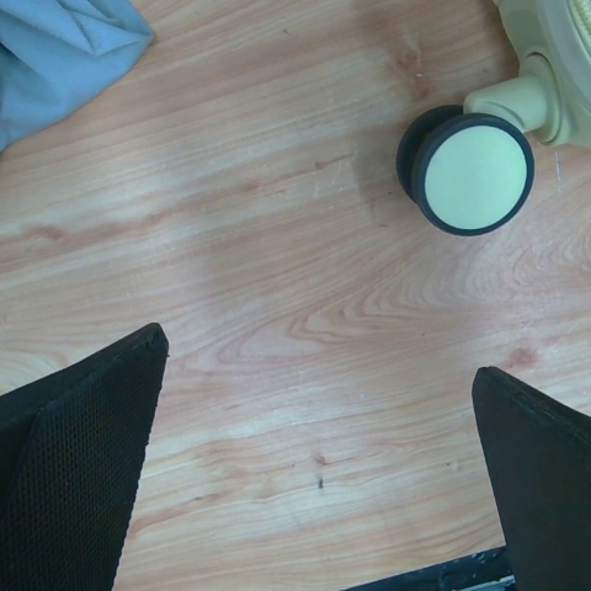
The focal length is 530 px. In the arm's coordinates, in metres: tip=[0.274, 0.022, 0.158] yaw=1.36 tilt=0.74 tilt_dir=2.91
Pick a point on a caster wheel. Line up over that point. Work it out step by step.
Caster wheel: at (466, 154)
Going straight down, the gripper lands at: (317, 298)
Error right in the image ≈ 0.064 m
Error up in the image ≈ 0.071 m
Image right, in the arm's axes = (cos(yaw), sin(yaw)) = (cos(1.36), sin(1.36)) = (0.209, 0.978)
Image up, in the arm's axes = (-sin(yaw), cos(yaw)) = (-0.978, 0.209)
Move = error right · image right + error up · image up = 0.064 · (0.209, 0.978) + 0.071 · (-0.978, 0.209) = (-0.056, 0.077) m
Target = tip + move = (0.274, 0.022) + (-0.056, 0.077) = (0.218, 0.099) m
Length of the move = √((-0.056)² + 0.077²) = 0.095 m
Lined up before the move (within 0.02 m)? 0.095 ≥ 0.02, so no
